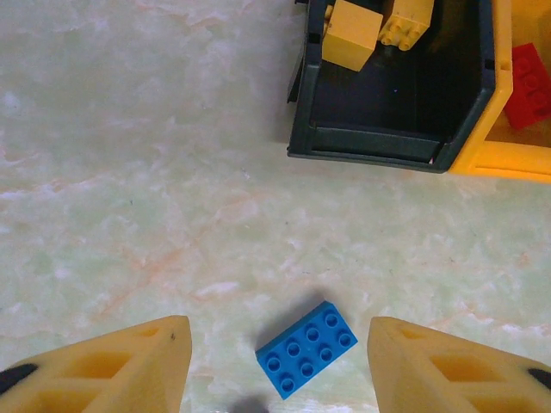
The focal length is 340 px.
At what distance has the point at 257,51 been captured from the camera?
0.277m

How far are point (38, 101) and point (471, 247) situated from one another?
35.6cm

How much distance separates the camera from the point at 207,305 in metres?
0.243

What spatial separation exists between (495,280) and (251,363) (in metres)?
0.206

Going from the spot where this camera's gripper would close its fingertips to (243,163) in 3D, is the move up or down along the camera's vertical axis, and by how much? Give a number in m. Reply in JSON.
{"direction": "up", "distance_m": 0.063}

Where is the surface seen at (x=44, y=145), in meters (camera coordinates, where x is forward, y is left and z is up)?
(0.245, 0.169, 0.044)

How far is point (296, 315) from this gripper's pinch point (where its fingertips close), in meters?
0.163

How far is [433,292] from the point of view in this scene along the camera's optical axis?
26.6cm

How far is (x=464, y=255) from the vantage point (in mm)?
273

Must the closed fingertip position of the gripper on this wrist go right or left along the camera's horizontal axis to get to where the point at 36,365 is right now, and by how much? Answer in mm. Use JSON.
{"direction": "left", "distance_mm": 47}

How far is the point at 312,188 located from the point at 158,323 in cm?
19.5

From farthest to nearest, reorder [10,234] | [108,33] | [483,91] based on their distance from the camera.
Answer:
[108,33], [10,234], [483,91]

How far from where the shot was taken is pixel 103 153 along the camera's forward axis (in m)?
0.249

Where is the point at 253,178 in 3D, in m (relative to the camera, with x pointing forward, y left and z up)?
(0.261, 0.017, 0.021)

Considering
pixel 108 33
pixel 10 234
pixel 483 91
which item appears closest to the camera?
pixel 483 91

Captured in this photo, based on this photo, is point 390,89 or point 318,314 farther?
point 390,89

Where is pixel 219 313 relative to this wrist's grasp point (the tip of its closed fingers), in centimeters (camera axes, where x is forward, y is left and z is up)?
(14.8, 4.1, -4.8)

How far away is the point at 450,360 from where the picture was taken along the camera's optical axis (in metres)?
0.071

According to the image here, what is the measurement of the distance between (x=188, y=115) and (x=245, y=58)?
6.7cm

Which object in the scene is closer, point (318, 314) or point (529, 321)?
point (318, 314)

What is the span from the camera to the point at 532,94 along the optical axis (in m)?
0.274

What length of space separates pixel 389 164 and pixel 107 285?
8.63 inches

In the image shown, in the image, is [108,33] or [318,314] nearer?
[318,314]

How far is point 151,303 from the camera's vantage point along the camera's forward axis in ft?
0.782

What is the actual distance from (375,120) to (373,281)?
0.130 m

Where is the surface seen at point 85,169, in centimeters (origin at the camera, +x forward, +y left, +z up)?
(24.6, 13.9, 2.7)

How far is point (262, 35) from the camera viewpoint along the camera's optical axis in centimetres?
27.9
